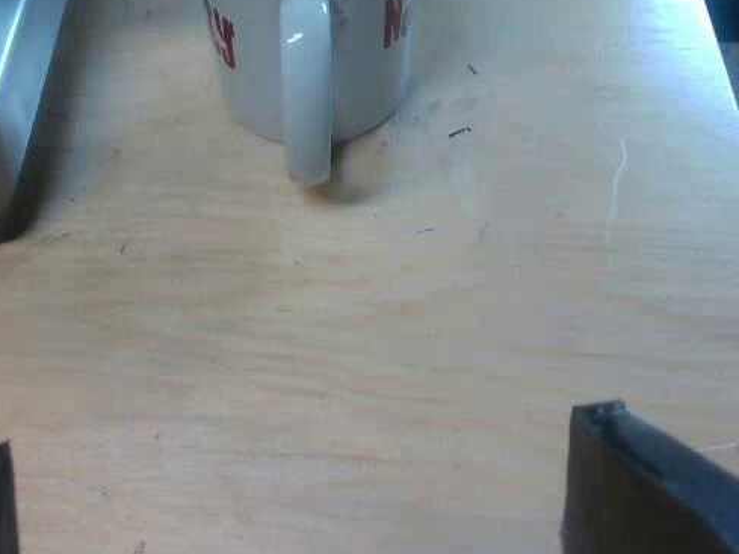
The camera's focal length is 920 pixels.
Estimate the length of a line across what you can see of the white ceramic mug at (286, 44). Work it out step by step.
Real size ≈ 7.5 cm
Edges: (213, 44), (410, 44)
Apparent size = 410 - 213 = 197 px
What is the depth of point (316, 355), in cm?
31.5
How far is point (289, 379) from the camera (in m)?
0.31
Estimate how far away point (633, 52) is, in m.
0.38
